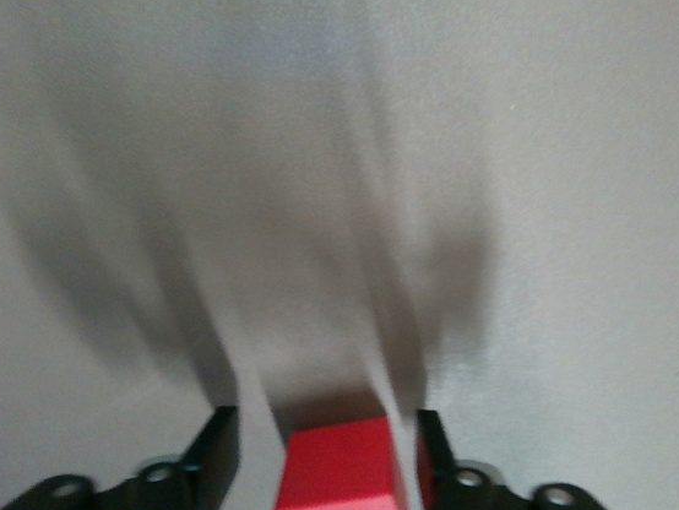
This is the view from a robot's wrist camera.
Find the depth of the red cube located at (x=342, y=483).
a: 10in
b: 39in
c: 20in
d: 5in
d
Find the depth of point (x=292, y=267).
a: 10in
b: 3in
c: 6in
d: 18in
c
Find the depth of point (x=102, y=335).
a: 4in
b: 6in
b
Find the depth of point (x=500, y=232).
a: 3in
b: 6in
b
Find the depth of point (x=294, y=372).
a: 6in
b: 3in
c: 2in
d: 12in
a
